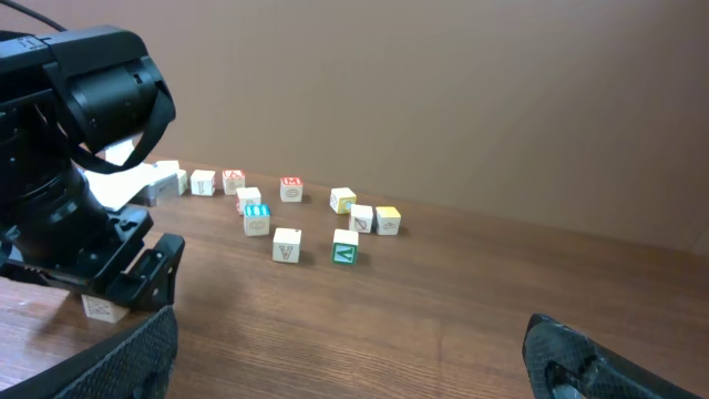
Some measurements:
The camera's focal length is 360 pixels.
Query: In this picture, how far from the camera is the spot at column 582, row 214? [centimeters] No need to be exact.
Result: The estimated depth of the spot at column 582, row 214 from the camera is 61 cm.
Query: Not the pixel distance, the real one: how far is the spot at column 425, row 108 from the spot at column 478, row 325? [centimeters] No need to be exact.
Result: distance from the spot at column 425, row 108 to the spot at column 478, row 325 is roughly 34 cm
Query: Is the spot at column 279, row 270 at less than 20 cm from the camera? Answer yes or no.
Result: No
